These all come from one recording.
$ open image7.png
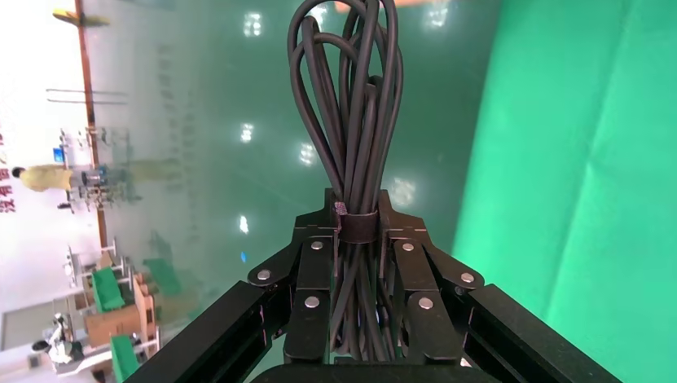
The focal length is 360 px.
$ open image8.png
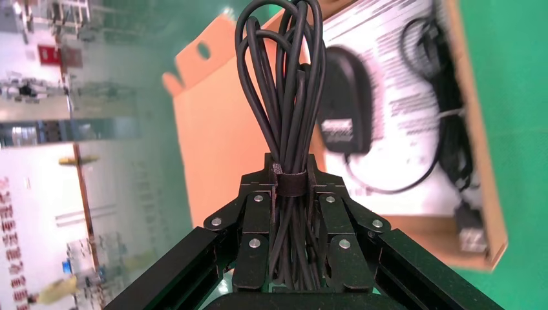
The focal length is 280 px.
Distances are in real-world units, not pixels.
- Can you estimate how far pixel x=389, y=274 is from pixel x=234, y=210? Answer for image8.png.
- Best guess: 6 centimeters.
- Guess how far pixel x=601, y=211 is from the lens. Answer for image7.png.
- 29 centimeters.
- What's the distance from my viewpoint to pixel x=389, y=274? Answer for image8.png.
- Roughly 10 centimeters.
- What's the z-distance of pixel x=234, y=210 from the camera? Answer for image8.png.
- I'd estimate 12 centimeters.
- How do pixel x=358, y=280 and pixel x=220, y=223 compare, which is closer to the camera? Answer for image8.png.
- Closer: pixel x=358, y=280
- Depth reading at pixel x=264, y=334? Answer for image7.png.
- The depth is 10 centimeters.
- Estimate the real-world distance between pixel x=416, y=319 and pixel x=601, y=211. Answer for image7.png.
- Somewhere around 29 centimeters.
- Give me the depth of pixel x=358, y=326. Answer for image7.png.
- Pixel x=358, y=326 sits about 15 centimeters away.
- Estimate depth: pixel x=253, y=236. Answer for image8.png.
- Maybe 10 centimeters.
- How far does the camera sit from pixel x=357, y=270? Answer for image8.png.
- Maybe 8 centimeters.
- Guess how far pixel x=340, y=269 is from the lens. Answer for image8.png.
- 8 centimeters or so.
